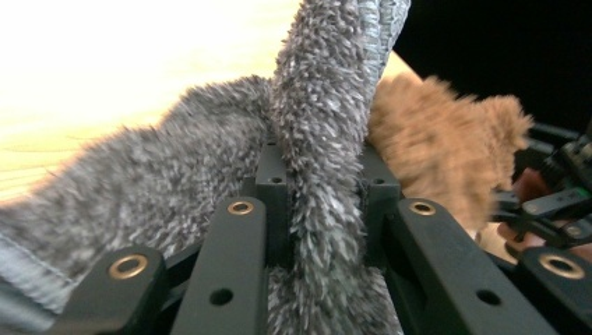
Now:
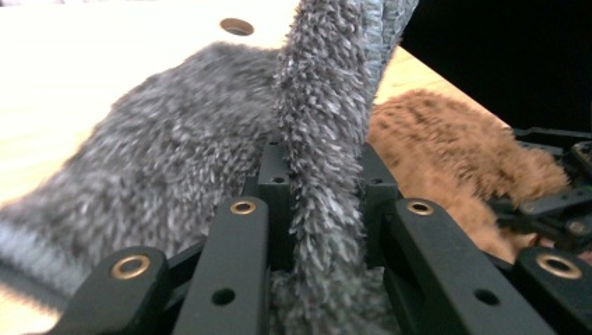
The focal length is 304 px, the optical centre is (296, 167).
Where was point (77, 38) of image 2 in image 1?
out of view
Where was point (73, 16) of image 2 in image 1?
out of view
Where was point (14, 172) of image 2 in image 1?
out of view
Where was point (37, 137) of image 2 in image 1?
out of view
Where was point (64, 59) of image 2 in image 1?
out of view
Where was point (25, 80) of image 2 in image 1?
out of view
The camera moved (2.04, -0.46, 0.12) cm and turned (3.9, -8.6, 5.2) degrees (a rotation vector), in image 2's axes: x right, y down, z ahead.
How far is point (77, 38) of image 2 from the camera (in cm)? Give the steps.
In image 1: out of view, so can't triangulate
Estimated depth ~ 31.8 cm
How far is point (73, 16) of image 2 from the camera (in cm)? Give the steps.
In image 1: out of view, so can't triangulate
Estimated depth ~ 34.1 cm
